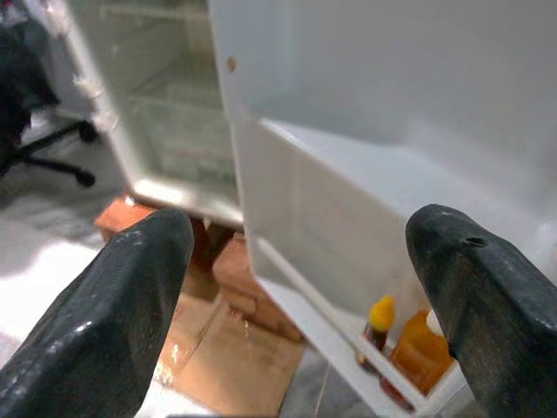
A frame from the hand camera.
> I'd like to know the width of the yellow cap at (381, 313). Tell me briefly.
Maybe 3 cm.
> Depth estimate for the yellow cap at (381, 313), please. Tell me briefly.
Estimated at 44 cm.
